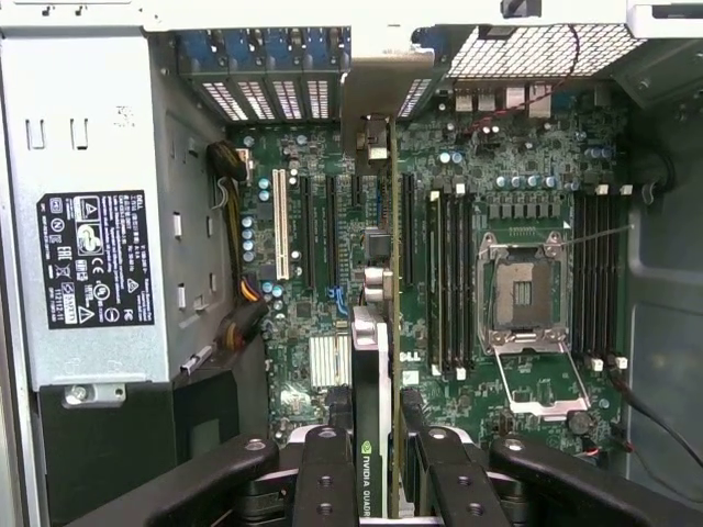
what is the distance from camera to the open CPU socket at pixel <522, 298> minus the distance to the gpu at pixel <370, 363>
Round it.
23 cm farther.
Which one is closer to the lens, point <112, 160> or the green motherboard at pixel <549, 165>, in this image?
Closer: point <112, 160>
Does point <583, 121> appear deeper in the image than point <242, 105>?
yep
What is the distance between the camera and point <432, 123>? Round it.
Depth: 35 cm.
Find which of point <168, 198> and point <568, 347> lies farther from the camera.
Point <568, 347> lies farther out.
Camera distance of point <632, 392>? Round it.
About 34 cm.
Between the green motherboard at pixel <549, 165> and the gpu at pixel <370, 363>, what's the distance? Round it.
roughly 30 cm
